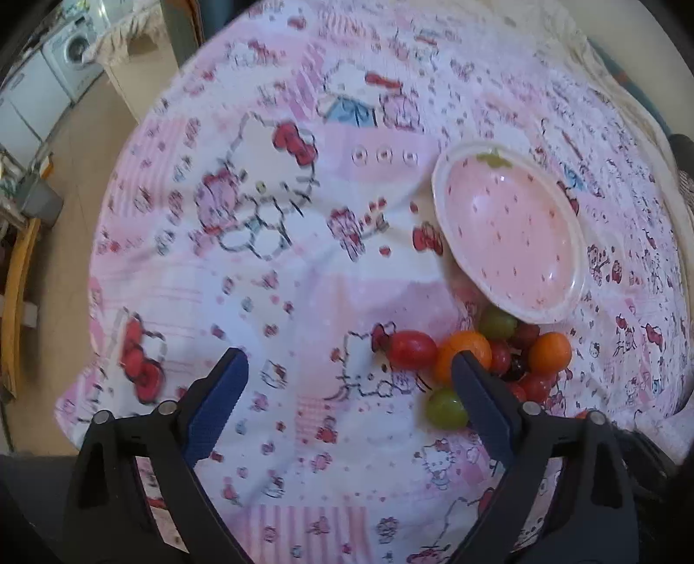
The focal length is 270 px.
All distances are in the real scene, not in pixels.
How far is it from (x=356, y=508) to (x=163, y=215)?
258 millimetres

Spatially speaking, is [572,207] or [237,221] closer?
[237,221]

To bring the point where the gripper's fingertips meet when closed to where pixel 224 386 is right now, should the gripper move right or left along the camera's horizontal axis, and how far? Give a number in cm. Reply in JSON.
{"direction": "left", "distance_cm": 4.5}

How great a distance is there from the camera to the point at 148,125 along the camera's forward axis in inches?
6.75

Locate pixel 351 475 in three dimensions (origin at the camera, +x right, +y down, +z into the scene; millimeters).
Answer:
(2, 132, 144)

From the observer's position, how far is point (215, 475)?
0.374 ft

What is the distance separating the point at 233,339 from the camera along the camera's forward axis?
0.155 metres

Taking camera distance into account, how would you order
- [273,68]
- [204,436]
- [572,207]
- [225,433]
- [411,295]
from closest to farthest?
[204,436] → [225,433] → [411,295] → [273,68] → [572,207]

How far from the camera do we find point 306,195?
20.3cm

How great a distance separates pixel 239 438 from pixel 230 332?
0.233 ft

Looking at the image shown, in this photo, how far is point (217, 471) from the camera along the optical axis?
0.117 metres

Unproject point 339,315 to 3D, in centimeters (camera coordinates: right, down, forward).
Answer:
(-0.6, 2.4, 17.4)

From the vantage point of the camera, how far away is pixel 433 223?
0.211 m

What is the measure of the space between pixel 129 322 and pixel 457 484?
253mm

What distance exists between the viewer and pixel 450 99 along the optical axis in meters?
0.262

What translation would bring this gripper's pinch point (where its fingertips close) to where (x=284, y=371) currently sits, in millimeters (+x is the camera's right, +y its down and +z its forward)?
(-41, 25, 32)

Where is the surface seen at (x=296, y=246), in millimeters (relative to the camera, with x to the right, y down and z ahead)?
(-37, -23, 187)

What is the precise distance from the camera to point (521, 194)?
248mm

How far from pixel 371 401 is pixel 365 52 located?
401mm

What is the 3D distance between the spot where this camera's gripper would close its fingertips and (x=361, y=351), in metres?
0.043

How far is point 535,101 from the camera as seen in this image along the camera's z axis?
11.84 inches

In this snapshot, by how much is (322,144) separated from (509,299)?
0.208m

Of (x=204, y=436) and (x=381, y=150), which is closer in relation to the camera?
(x=204, y=436)

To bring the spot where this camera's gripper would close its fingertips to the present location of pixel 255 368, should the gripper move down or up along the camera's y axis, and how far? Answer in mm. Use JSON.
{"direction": "down", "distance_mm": 23}

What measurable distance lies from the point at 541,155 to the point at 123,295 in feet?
1.543

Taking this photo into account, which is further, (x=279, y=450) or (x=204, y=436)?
(x=279, y=450)

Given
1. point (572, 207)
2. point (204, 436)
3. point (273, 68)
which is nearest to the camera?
point (204, 436)
